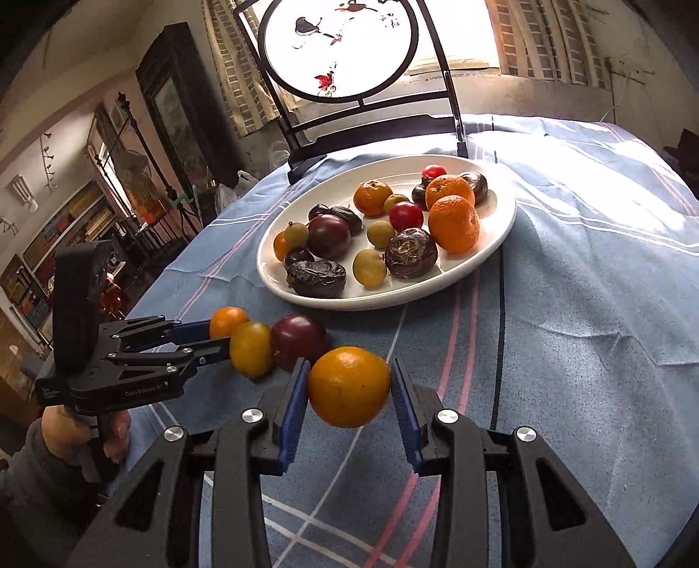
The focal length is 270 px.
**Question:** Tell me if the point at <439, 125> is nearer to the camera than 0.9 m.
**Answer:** yes

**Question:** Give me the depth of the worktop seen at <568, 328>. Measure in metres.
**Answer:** approximately 0.128 m

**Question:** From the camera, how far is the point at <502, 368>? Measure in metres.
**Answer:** approximately 0.132 m

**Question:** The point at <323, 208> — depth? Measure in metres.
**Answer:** approximately 0.291 m

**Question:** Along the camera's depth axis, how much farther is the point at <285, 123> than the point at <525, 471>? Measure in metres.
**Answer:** approximately 0.432 m

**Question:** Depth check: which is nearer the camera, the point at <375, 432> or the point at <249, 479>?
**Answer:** the point at <249, 479>

